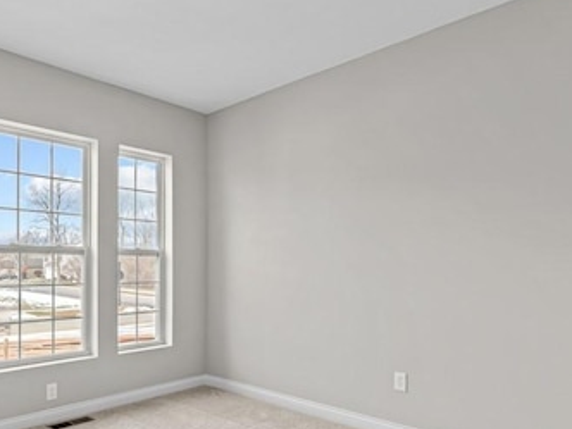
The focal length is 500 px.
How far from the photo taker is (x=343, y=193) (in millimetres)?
4025

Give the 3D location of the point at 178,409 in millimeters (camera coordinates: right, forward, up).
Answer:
(-896, 3935, -1618)

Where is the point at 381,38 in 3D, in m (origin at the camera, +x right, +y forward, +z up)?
(0.62, 3.73, 1.18)

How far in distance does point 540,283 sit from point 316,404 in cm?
185

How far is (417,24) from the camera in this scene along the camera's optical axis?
357cm

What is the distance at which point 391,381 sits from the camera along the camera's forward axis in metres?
3.61

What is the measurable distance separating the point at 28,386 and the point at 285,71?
123 inches

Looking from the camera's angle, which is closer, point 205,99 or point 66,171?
point 66,171

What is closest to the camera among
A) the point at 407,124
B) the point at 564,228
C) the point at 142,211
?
the point at 564,228

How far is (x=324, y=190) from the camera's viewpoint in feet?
13.6

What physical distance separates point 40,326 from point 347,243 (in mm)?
2451

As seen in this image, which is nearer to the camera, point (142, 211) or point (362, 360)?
point (362, 360)

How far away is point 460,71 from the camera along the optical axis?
3.51 meters

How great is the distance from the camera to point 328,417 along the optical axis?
12.7ft

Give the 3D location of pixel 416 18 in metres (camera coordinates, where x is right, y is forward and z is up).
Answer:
(0.78, 3.48, 1.21)

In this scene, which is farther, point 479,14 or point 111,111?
point 111,111

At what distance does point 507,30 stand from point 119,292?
336 cm

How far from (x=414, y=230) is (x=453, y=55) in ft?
3.72

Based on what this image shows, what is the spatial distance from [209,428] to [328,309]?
4.27 feet

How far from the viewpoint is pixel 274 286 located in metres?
4.38

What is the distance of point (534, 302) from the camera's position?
3.11 meters

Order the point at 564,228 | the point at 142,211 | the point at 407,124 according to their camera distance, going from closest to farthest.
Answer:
the point at 564,228 → the point at 407,124 → the point at 142,211

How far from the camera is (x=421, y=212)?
3.61 metres
